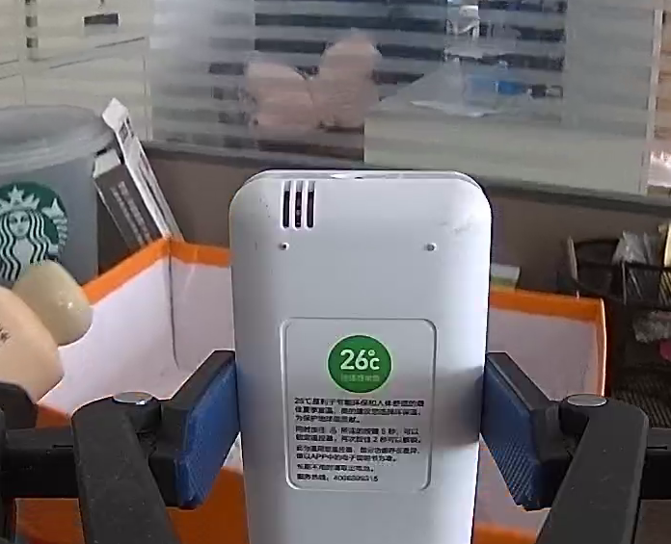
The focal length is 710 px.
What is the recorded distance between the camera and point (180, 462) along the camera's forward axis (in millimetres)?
95

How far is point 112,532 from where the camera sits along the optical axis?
0.07 m

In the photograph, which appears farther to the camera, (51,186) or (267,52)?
(267,52)

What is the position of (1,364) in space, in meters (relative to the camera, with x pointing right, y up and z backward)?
(-0.092, -0.027, -0.184)

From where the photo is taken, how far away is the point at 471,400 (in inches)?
4.82

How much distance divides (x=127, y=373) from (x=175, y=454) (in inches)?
15.12

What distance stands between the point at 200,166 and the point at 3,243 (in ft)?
0.62

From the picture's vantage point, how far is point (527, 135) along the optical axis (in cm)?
49.1

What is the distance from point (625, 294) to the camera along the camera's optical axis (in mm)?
401

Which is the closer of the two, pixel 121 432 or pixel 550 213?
pixel 121 432

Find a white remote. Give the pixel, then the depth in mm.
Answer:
(361, 348), 120 mm

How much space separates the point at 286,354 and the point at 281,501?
2.9 cm

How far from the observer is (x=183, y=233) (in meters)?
0.61

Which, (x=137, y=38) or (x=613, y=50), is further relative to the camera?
(x=137, y=38)

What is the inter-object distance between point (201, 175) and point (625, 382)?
366mm

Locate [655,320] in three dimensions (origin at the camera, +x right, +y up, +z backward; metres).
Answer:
(0.194, -0.033, -0.409)

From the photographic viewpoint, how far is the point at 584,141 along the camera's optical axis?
18.81 inches

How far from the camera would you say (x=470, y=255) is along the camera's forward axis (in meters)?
0.12
